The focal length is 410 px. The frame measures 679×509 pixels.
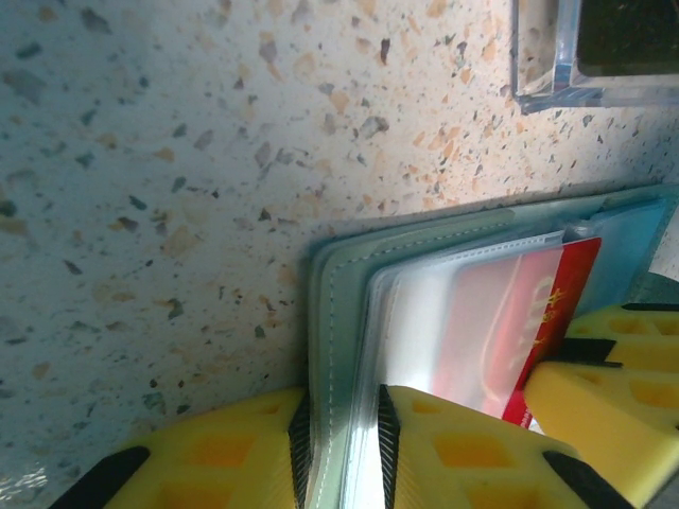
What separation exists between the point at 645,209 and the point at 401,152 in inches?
4.29

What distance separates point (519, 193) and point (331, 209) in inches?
2.24

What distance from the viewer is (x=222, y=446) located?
68 millimetres

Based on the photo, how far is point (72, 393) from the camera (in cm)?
6.1

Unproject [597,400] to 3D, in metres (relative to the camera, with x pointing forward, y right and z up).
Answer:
(0.104, 0.066, -0.037)

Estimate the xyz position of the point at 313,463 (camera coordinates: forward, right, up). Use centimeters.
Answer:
(9.3, -0.6, -4.8)

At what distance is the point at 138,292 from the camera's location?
0.06m

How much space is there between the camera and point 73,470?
6.7 cm

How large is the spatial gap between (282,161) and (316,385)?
0.04 meters

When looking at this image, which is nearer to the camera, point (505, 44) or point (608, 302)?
point (505, 44)

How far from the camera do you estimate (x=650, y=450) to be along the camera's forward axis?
93mm

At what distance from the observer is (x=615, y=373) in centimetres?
11.3

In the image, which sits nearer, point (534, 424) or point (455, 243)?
point (455, 243)

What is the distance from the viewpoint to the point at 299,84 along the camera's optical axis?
0.06 meters

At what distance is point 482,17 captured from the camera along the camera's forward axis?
2.91 inches

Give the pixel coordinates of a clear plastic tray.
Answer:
(543,85)
